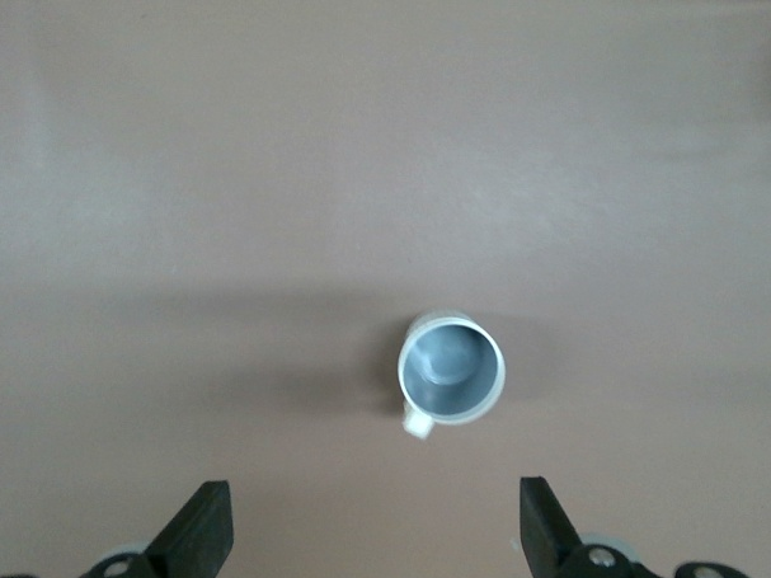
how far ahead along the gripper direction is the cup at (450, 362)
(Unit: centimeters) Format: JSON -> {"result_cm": 30.8}
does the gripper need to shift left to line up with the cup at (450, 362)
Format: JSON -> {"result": false}
